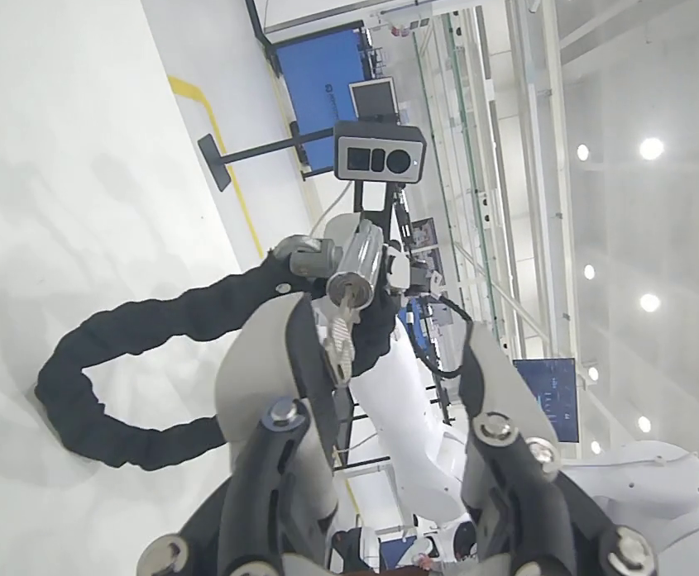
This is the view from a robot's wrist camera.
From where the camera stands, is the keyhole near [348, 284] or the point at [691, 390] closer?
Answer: The keyhole near [348, 284], by the look of it.
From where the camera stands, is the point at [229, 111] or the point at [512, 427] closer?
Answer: The point at [512, 427], by the look of it.
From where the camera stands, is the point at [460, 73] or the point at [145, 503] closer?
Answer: The point at [145, 503], by the look of it.
